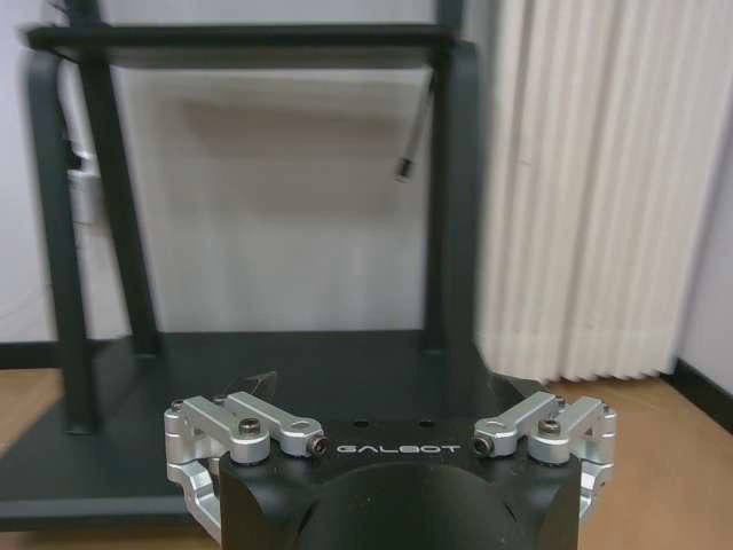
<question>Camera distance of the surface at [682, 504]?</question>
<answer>roughly 24.0in</answer>
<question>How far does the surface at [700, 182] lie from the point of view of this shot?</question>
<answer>roughly 28.7in</answer>
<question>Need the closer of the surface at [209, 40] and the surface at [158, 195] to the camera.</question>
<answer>the surface at [209, 40]</answer>
